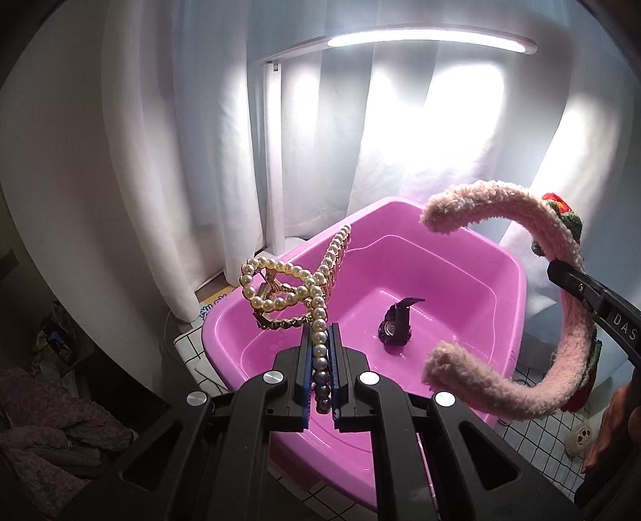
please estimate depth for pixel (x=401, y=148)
0.382 m.

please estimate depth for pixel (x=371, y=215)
0.343 m.

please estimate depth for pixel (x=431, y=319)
0.418 m.

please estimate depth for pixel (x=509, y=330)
0.199 m.

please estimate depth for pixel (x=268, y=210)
0.442 m.

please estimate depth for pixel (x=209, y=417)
0.060 m.

